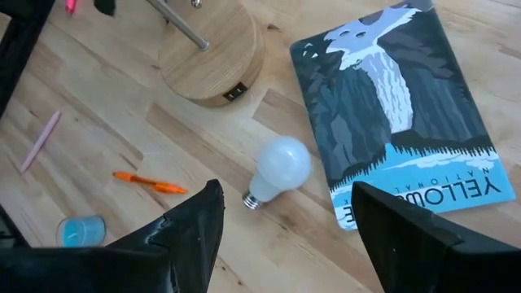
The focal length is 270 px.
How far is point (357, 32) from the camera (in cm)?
27.7
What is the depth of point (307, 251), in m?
0.288
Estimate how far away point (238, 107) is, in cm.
33.5
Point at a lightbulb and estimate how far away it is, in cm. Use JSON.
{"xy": [281, 175], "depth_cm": 25.7}
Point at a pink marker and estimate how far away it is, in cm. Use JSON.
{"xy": [53, 121], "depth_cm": 45.8}
